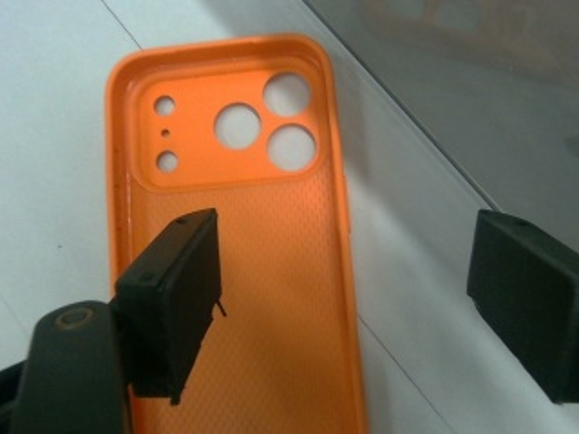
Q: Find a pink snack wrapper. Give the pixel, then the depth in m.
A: Not in view.
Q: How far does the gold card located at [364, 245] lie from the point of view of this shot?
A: Gold card not visible.
Q: Need depth of the surface at [538, 290] from the camera.
A: About 0.075 meters.
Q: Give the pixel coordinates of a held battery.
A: Not found.
Q: How far is it from the orange phone case located at [234, 225] over to the surface at [261, 80]?
A: About 0.052 meters.
